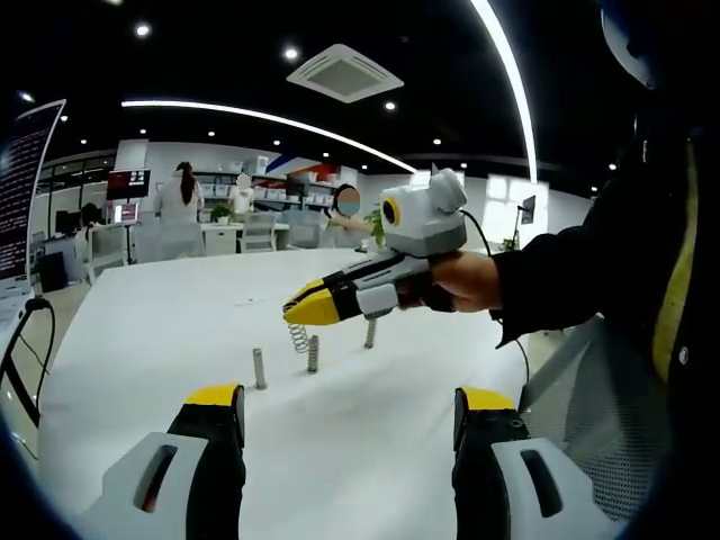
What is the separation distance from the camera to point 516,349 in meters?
0.418

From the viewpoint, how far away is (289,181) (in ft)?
13.827

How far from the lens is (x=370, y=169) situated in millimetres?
6351

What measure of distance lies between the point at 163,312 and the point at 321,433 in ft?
1.455

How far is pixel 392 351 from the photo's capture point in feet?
1.315

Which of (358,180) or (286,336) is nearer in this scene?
(286,336)

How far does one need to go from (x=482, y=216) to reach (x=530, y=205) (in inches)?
111.05

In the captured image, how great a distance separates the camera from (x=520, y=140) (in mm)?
2940

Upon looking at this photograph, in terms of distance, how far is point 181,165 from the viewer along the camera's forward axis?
1.778 metres

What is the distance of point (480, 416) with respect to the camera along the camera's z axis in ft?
0.247

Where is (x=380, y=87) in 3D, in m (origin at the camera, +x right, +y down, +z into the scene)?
(0.280, -2.113, 1.979)

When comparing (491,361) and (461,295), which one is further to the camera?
(491,361)

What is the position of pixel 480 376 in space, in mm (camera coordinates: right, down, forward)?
(208, 161, 333)

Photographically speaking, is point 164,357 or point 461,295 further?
point 164,357

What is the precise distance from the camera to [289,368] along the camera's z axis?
0.323 meters

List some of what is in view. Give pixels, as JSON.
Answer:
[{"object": "spring", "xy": [298, 335]}]

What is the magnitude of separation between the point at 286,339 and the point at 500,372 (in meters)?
0.386

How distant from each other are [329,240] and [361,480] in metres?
1.796
